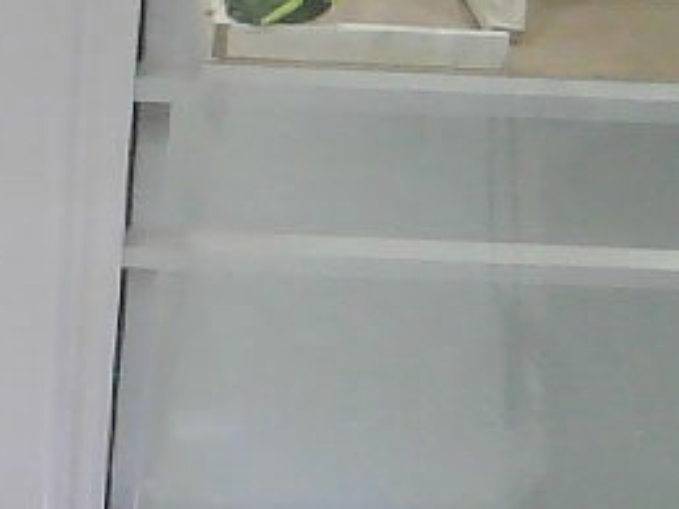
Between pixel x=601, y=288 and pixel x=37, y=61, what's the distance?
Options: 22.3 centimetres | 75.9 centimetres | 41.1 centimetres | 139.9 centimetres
22.3 centimetres
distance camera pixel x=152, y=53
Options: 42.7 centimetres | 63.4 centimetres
42.7 centimetres
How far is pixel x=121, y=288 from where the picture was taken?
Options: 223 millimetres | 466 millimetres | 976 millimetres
466 millimetres
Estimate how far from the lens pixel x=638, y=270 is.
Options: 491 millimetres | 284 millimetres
491 millimetres
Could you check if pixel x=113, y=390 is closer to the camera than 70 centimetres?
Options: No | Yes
Yes
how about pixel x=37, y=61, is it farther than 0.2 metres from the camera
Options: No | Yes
Yes
